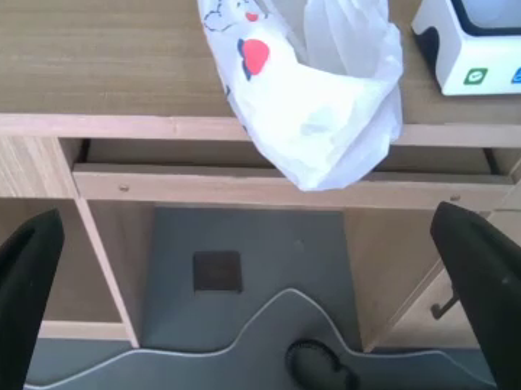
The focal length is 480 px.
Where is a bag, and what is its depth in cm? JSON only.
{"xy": [280, 61], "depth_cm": 32.5}
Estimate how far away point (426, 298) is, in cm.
75.6
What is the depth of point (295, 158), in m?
0.366
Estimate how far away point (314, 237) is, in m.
1.184
